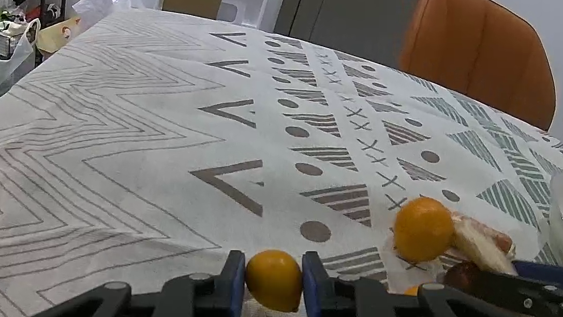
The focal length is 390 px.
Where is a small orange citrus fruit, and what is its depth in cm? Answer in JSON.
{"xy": [275, 279], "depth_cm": 13.0}
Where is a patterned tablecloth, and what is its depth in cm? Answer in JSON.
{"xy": [125, 145], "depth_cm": 22.4}
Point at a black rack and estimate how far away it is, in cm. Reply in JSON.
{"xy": [16, 5], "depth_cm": 132.3}
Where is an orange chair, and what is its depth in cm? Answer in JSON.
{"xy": [477, 52], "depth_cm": 75.8}
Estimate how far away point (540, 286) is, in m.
0.151
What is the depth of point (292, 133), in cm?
28.6
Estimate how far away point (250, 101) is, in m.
0.311
